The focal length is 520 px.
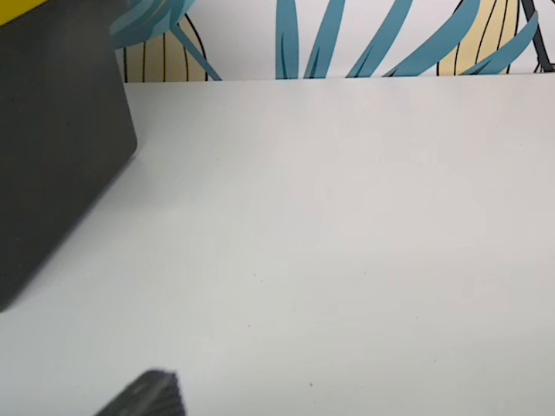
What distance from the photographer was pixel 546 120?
1.248 ft

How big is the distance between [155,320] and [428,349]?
14.1 cm

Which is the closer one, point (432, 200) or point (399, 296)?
point (399, 296)

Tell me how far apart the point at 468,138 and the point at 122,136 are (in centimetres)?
24.8

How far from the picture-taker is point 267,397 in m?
0.27

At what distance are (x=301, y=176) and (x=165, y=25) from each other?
22.3 cm

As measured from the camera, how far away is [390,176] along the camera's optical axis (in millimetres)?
363

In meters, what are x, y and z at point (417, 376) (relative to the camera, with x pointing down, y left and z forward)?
(0.073, -0.068, 0.255)

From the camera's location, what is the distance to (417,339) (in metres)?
0.27

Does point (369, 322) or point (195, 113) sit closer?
point (369, 322)

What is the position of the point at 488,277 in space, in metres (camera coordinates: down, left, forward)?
(0.038, -0.118, 0.286)

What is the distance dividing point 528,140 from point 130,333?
0.28 m

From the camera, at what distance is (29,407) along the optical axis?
0.29m

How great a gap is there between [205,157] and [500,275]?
0.23 m

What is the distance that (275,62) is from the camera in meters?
0.51

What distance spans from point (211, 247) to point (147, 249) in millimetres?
36

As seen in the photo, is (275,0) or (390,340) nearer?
(390,340)

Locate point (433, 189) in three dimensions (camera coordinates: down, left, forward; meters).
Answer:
(-0.010, -0.106, 0.347)

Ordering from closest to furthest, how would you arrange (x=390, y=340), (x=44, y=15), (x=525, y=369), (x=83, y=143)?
(x=525, y=369) → (x=390, y=340) → (x=44, y=15) → (x=83, y=143)

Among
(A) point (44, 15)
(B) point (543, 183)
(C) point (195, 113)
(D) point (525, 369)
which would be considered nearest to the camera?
(D) point (525, 369)

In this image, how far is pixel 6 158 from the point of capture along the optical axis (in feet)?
1.00

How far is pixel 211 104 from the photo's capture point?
0.47m

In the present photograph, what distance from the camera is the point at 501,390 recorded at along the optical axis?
0.789 ft
